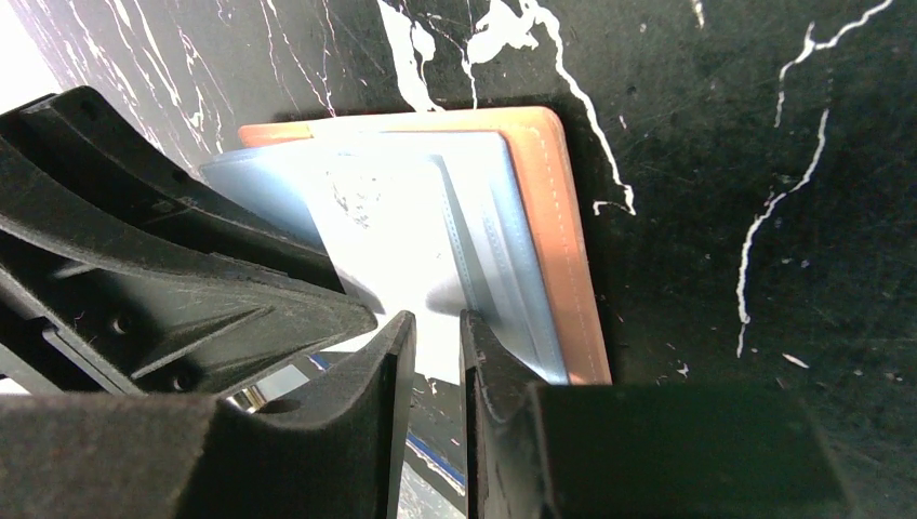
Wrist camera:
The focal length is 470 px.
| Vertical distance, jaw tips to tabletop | 18 mm |
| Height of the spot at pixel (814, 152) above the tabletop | 0 mm |
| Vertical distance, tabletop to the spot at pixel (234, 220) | 40 mm |
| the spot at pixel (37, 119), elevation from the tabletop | 69 mm |
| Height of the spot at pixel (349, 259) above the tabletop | 20 mm |
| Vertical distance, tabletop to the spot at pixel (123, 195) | 62 mm |
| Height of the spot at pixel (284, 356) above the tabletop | 53 mm |
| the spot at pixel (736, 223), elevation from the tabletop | 0 mm |
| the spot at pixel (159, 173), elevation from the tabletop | 50 mm |
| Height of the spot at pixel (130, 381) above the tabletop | 94 mm |
